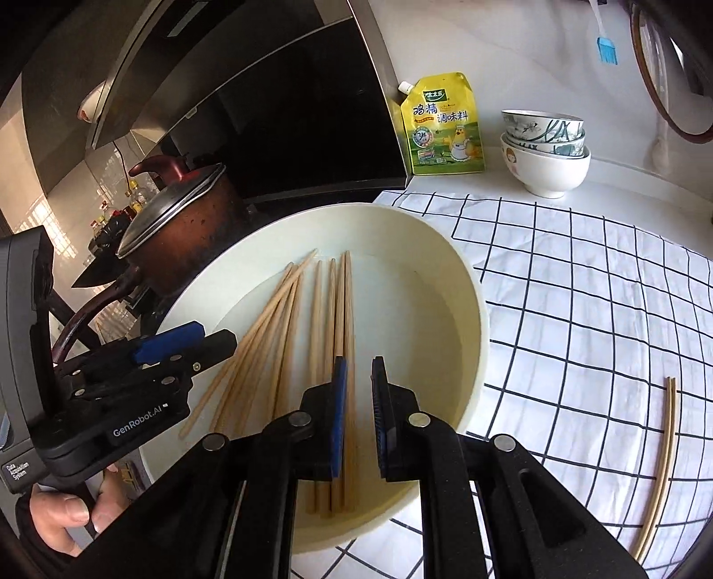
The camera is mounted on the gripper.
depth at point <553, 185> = 26.3 cm
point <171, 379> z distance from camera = 9.7 cm
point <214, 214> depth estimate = 27.3 cm
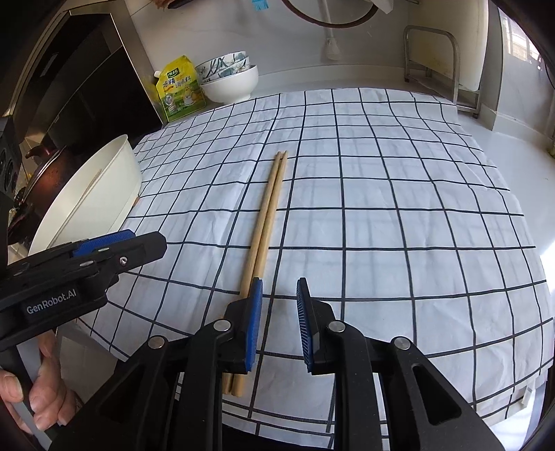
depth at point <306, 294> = 10.3 cm
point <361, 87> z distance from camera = 35.5 cm
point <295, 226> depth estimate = 17.0 cm
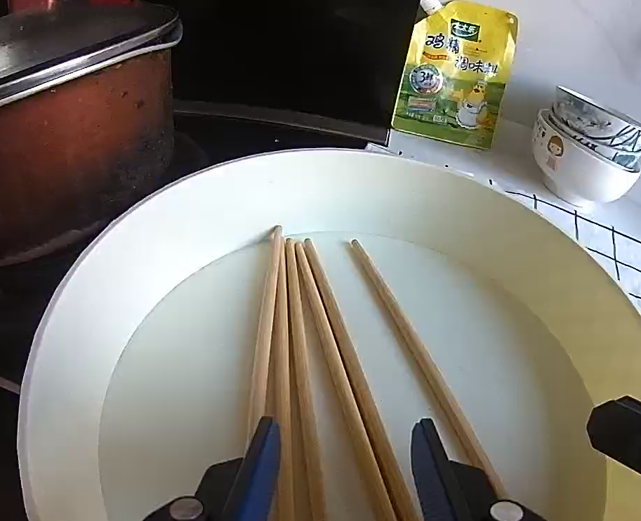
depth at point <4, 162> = 14.8 cm
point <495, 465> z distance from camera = 17.6 cm
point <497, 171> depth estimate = 44.8 cm
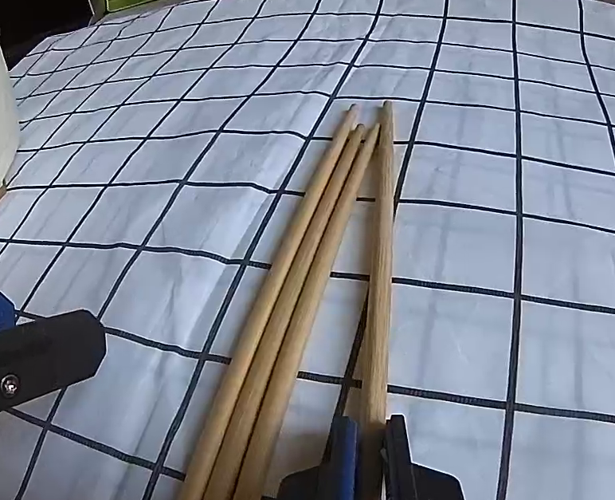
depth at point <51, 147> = 28.0 cm
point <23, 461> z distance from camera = 13.2 cm
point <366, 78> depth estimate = 25.8 cm
